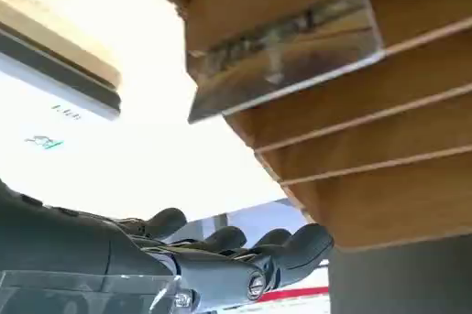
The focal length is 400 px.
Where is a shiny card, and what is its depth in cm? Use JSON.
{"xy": [284, 55], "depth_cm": 11.1}
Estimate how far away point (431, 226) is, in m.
0.195
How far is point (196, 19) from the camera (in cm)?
14.2
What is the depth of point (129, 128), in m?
0.373
